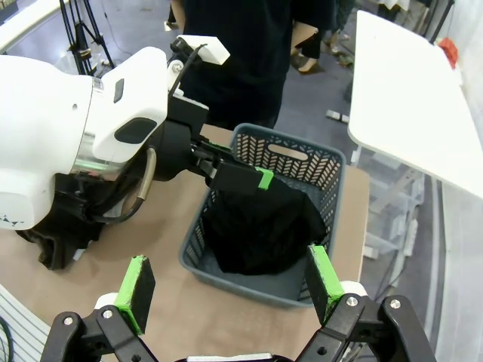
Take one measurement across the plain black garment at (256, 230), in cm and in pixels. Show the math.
Physical span ≈ 21.2 cm
Edges: (206, 243), (319, 215)
Span in the image = √((319 − 206)² + (243 − 215)²) = 116 px
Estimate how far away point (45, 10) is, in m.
2.426
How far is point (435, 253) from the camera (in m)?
1.460
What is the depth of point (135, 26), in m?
2.667
